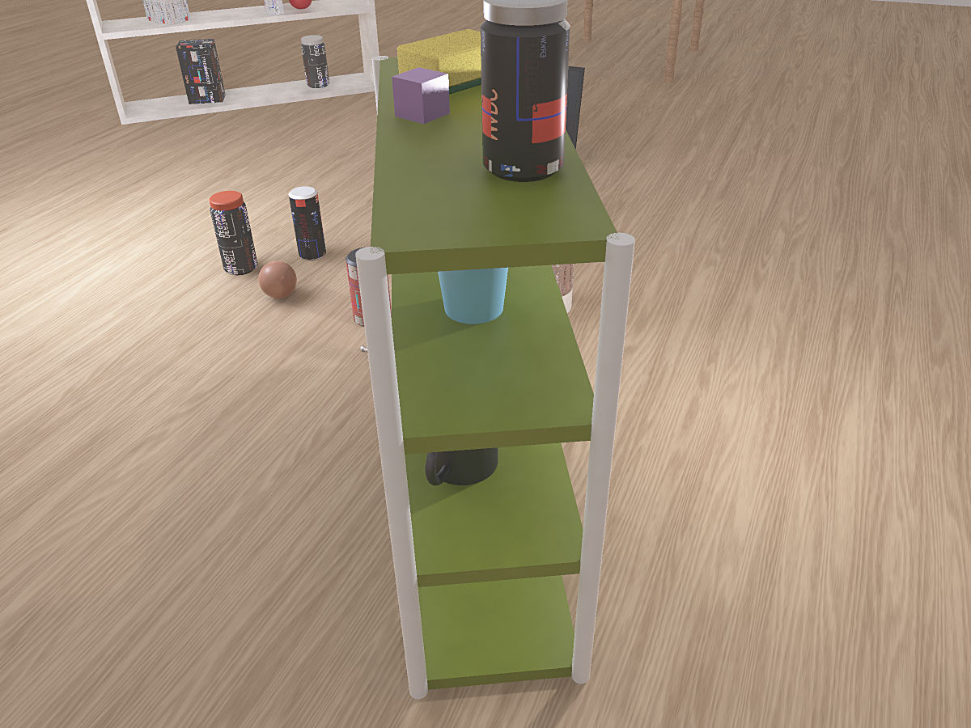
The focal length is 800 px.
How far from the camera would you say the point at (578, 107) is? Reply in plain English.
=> About 1.83 m.
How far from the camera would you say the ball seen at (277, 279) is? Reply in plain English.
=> About 1.40 m.
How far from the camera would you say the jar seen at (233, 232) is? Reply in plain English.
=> About 1.45 m.
